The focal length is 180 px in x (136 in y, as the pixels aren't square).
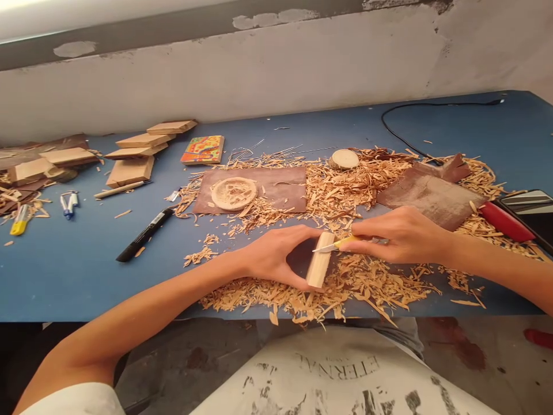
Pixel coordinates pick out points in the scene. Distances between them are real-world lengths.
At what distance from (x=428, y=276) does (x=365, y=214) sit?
146mm

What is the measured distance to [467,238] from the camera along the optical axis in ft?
0.646

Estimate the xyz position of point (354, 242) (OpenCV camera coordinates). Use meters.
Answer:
(0.095, 0.057, 0.214)

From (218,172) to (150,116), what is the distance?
32.8cm

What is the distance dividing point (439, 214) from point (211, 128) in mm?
594

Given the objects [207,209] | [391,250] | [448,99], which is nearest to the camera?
[391,250]

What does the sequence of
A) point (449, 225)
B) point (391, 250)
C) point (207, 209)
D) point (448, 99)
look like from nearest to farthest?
point (391, 250), point (449, 225), point (207, 209), point (448, 99)

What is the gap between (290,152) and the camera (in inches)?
16.34

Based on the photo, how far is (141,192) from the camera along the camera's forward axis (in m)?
0.440

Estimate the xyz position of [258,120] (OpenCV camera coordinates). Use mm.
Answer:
(-48, -320, 505)

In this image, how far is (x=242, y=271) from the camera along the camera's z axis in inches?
10.06

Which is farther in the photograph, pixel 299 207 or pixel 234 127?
pixel 234 127

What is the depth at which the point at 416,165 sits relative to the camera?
321mm

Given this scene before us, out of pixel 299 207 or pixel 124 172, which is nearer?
pixel 299 207

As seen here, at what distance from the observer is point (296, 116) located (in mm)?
487

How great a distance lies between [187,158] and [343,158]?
35.1 cm

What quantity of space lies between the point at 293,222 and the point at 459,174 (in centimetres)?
29.8

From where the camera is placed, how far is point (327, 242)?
223 millimetres

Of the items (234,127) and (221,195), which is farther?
(234,127)

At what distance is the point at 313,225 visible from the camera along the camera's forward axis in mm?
317

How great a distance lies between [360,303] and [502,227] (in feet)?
0.846

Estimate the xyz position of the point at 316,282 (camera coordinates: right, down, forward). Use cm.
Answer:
(4.5, 11.1, 20.1)

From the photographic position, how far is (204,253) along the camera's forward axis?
0.329 metres
